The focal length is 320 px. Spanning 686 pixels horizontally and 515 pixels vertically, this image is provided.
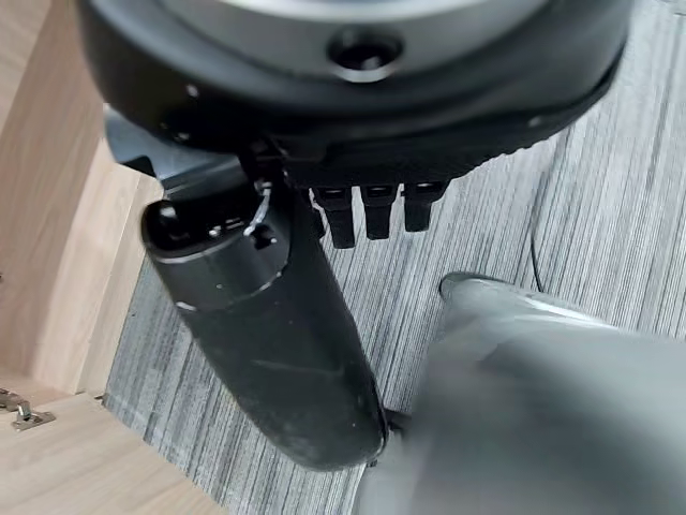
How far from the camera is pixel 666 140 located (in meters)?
0.518

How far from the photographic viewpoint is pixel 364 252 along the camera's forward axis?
0.579 metres

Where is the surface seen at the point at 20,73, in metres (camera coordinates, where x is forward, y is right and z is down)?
(0.608, -0.621, -0.379)

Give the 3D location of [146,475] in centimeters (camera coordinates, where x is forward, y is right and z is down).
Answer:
(49.7, -30.1, 31.5)

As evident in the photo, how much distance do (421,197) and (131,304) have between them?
68.5 cm

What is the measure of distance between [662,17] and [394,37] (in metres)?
0.841

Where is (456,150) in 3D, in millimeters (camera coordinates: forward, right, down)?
(60, 21, -22)

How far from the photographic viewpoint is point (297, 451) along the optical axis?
3.58 inches

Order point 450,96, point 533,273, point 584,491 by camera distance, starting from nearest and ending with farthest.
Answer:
point 450,96
point 584,491
point 533,273

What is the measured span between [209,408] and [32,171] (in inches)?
21.74

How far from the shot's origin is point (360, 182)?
7.5 cm

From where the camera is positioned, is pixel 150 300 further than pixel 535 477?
Yes

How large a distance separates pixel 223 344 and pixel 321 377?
0.081 feet

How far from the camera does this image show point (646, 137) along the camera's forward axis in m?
0.523

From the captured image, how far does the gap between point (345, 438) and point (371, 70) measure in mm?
91

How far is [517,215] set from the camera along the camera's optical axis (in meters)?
0.545

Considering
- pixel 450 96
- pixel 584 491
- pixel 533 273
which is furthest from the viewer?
pixel 533 273

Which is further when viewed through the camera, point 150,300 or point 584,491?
point 150,300

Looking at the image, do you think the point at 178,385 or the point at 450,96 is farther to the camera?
the point at 178,385

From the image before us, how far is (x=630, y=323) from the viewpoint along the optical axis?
0.500 metres

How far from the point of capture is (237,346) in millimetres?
67

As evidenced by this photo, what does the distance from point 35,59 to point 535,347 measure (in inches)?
37.44

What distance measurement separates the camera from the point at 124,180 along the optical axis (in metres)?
0.577
